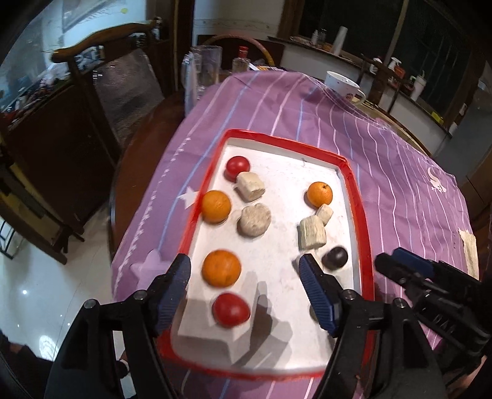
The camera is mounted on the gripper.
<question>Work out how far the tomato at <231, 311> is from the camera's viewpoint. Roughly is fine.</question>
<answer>It's 140 millimetres away.</answer>
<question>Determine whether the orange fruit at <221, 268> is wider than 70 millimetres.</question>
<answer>no</answer>
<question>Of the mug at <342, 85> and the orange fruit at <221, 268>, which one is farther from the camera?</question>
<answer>That's the mug.</answer>
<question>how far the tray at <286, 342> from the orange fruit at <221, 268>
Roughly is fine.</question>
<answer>Roughly 102 millimetres.</answer>
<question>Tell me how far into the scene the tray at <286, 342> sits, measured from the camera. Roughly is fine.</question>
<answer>That's 148 millimetres.</answer>
